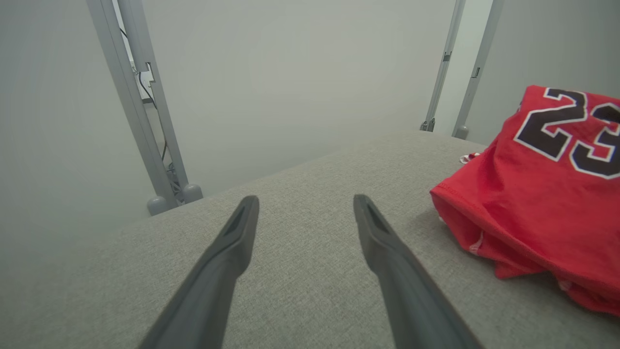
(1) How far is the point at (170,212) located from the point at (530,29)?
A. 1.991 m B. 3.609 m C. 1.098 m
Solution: C. 1.098 m
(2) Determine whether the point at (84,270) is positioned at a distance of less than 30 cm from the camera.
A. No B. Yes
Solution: B. Yes
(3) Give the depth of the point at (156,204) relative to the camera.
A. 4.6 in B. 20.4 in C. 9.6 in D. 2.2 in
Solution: B. 20.4 in
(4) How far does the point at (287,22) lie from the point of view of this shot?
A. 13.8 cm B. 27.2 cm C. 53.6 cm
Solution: C. 53.6 cm
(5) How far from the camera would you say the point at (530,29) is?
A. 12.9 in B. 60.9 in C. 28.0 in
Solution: C. 28.0 in
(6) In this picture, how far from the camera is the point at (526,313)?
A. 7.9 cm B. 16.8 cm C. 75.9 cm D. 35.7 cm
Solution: B. 16.8 cm
